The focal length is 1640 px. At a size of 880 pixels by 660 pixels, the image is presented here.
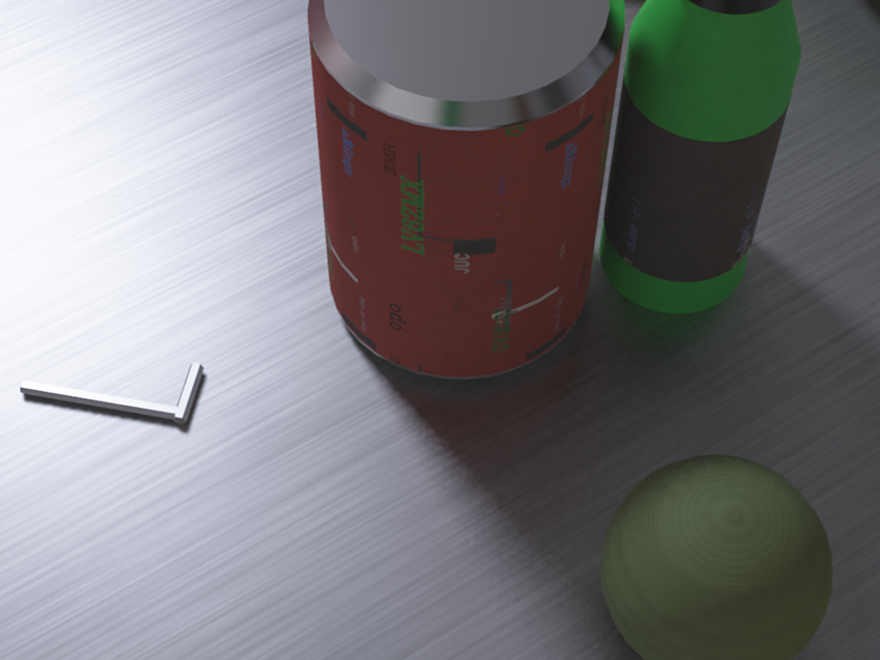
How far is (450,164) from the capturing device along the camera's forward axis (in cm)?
37.2

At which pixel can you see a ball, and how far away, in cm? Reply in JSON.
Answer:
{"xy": [716, 563], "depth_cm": 36.2}

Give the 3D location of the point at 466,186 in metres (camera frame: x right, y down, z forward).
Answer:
(0.006, -0.033, 0.378)

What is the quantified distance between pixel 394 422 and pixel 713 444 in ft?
0.282

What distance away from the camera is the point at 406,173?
37.8 cm

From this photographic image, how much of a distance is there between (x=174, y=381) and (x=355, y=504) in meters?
0.063

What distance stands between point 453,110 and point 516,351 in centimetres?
9.8

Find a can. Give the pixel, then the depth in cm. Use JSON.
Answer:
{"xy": [462, 171], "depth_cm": 37.4}

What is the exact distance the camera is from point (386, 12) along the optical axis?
0.376 metres

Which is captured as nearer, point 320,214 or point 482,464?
point 482,464

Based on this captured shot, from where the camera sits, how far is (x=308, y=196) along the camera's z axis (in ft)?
1.596

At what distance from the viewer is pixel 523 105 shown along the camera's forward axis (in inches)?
14.26

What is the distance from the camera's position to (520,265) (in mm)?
407

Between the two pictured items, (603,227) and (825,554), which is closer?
(825,554)

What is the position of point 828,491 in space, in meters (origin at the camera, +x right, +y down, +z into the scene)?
(0.102, 0.043, 0.431)

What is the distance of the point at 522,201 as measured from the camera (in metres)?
0.386

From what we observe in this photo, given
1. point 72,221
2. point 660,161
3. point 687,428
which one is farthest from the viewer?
point 72,221

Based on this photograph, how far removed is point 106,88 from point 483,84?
187 mm

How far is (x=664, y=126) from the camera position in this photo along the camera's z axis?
1.326 ft
